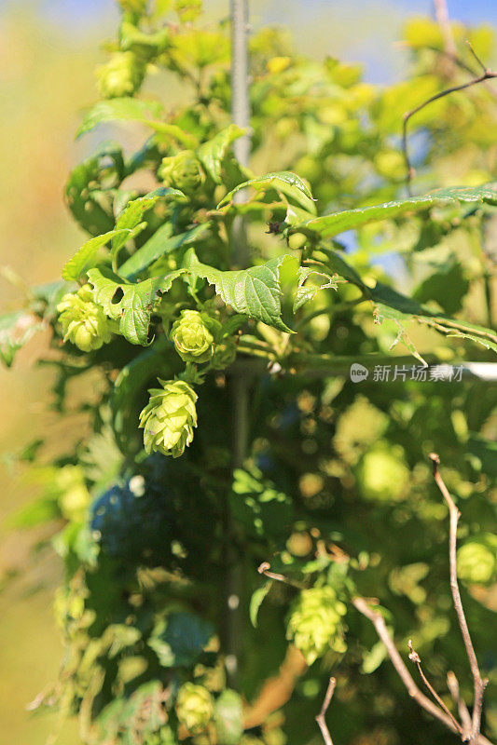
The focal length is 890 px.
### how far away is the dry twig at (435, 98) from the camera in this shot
48cm

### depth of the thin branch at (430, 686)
43cm

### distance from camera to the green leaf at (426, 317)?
44cm

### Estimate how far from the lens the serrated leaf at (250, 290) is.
39cm

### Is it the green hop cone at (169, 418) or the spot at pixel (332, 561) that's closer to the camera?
the green hop cone at (169, 418)

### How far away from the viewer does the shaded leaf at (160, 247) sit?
43cm

